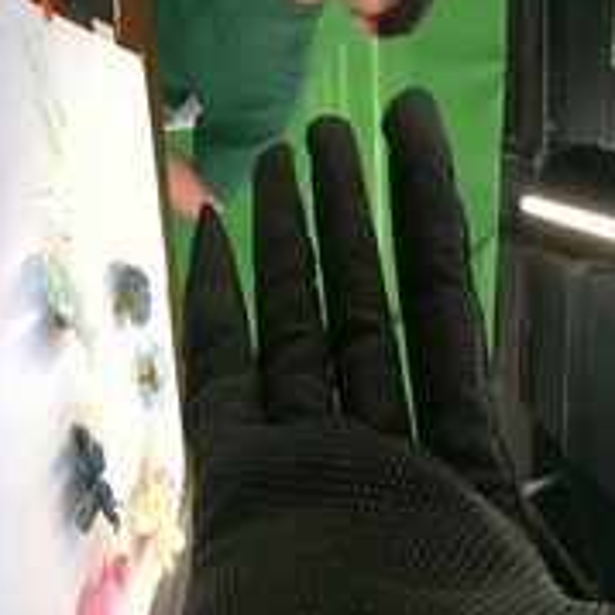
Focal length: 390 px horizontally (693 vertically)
Find the distance between the surface at x=489, y=115 and the camera. (in cm) A rough figure will do. Answer in a sentence.

The scene depth at the surface at x=489, y=115 is 135 centimeters.

Depth ordering question: the cream flower near x=156, y=510 in front of the dark blue flower near x=91, y=479 relative to the camera?

no

Would you say the pink flower near x=104, y=609 lies more than 50 centimeters from where the camera is?

no

Depth to the white sheet near x=5, y=338, please. (in cm) A rough figure will do. Answer in a sentence.

Relative to the camera, the white sheet near x=5, y=338 sits at a depth of 21 centimeters.

depth from camera for the surface at x=108, y=108
(in cm) A rough figure will do. Answer in a sentence.

The image puts the surface at x=108, y=108 at a depth of 34 centimeters.

does the surface at x=561, y=173 sit further than 100 centimeters away from the lens

yes

